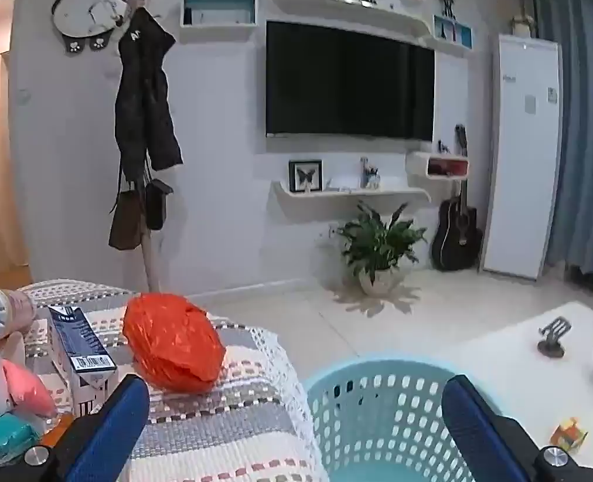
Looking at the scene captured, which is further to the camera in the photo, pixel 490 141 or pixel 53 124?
pixel 490 141

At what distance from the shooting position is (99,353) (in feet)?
0.85

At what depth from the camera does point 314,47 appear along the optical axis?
176.9cm

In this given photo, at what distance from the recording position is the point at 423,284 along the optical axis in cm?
225.3

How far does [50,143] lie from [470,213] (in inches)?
106.69

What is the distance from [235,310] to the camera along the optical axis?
6.426 feet

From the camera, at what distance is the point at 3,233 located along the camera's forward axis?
8.369 ft

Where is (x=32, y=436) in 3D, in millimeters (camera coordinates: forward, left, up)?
(200, 215, -149)

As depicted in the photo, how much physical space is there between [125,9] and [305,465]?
6.449 ft

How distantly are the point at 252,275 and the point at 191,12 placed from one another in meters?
1.51

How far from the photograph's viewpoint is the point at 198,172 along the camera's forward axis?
5.926 feet

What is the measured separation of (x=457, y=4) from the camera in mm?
2030

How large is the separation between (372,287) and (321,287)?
330mm

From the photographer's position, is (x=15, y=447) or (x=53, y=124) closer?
(x=15, y=447)

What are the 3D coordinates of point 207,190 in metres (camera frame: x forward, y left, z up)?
(1.848, 0.466, 0.268)

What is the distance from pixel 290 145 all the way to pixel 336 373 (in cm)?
165.8

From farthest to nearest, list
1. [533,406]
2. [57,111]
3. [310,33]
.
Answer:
[310,33] → [57,111] → [533,406]

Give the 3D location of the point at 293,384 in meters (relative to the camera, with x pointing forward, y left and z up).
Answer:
(0.350, 0.003, -0.147)

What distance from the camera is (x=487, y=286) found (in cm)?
222.1

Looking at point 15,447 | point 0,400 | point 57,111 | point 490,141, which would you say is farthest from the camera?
point 490,141

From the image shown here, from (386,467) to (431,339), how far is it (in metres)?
1.28

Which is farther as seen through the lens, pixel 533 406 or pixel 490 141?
pixel 490 141

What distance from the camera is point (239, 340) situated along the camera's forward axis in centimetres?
38.2
